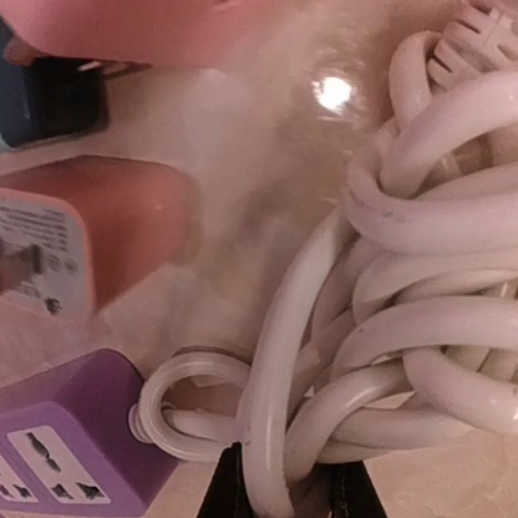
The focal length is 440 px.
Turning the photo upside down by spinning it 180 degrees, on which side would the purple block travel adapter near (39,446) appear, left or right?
right

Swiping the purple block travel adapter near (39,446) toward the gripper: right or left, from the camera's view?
right

